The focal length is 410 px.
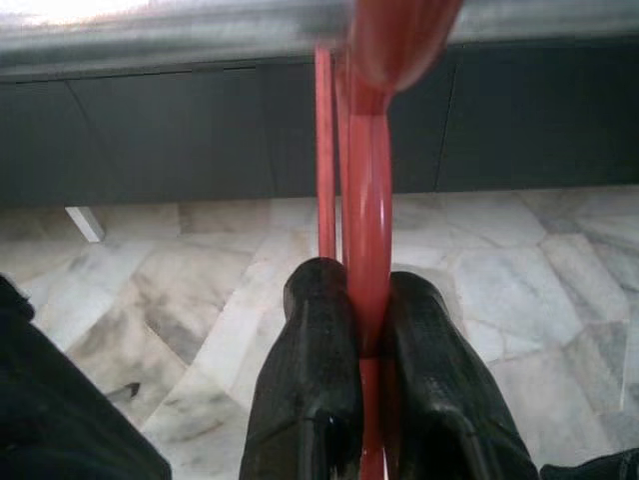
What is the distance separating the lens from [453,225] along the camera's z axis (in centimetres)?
116.1

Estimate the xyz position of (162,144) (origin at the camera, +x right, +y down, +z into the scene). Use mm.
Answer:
(-349, -209, 869)

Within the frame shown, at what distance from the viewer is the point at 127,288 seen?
107.3 cm

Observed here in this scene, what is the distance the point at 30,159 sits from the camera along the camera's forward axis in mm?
902

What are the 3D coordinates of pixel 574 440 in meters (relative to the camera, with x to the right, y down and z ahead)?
(0.467, 0.371, 0.754)

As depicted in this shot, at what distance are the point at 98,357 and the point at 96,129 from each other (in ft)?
1.69

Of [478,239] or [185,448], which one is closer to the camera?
[185,448]

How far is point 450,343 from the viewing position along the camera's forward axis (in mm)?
66

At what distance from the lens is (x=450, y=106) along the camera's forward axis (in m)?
0.78

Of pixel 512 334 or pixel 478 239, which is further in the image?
pixel 478 239

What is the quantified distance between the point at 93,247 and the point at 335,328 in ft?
4.32

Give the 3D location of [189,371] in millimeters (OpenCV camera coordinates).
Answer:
(-300, 289, 897)

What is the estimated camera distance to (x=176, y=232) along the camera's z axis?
121.5 cm

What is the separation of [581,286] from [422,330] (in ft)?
3.62

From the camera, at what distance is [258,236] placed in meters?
1.18

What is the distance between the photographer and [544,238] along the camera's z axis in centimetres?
110.0

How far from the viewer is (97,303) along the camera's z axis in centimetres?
104.3

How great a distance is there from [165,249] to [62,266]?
0.959 feet

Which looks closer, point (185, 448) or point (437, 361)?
point (437, 361)

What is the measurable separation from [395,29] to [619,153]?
101.5 cm

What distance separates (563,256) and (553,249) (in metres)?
0.03

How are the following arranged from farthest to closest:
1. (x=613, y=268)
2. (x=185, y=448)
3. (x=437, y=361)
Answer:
(x=613, y=268)
(x=185, y=448)
(x=437, y=361)

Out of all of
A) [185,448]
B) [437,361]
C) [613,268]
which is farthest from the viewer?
[613,268]
